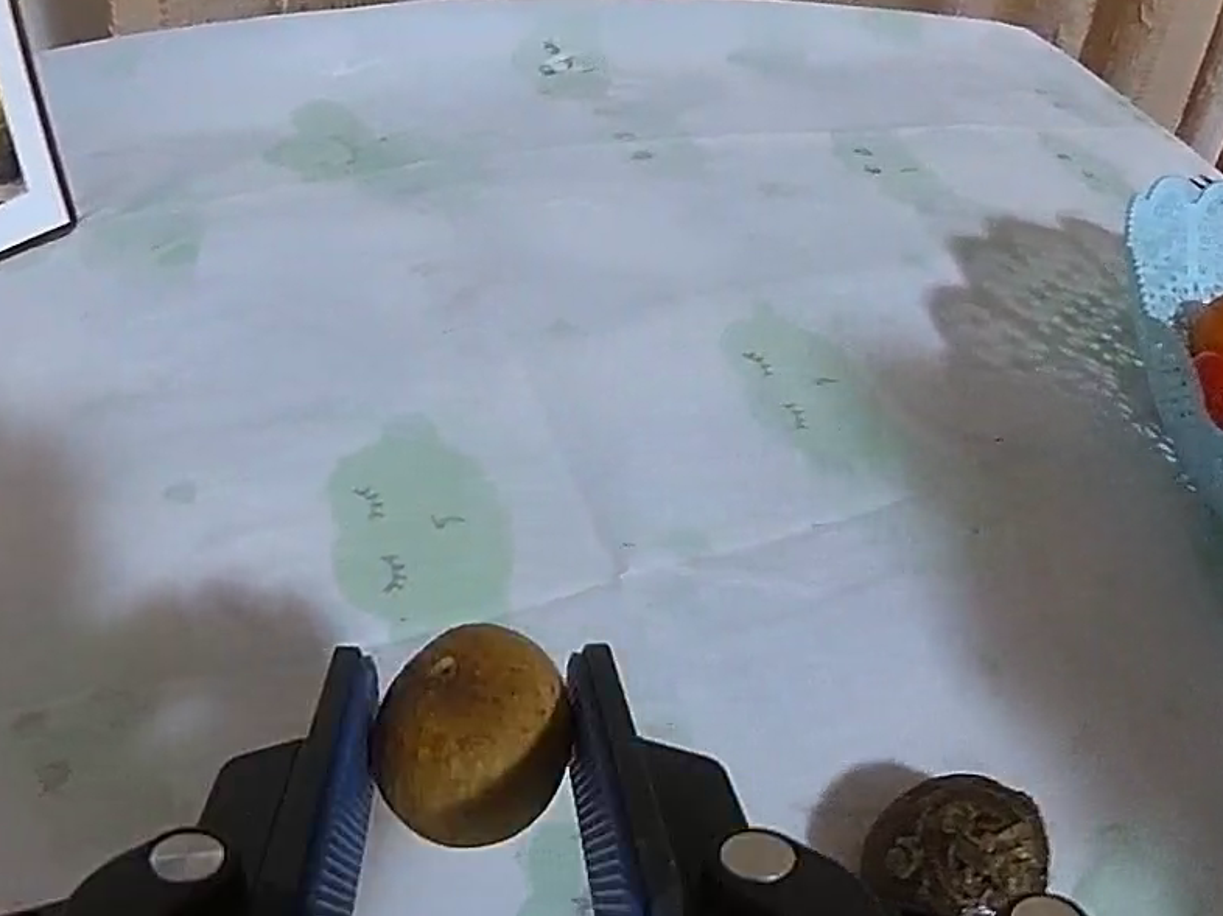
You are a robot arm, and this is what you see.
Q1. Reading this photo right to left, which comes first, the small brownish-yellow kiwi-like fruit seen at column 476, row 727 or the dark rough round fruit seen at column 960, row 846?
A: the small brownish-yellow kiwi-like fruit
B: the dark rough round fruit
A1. B

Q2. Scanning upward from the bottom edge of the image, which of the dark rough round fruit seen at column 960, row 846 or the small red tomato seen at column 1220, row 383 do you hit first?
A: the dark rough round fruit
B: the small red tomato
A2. A

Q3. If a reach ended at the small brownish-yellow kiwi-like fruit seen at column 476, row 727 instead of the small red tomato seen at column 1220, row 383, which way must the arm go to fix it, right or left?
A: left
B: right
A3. B

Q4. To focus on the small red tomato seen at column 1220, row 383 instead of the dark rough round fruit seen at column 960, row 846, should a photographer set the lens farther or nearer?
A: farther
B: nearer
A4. A

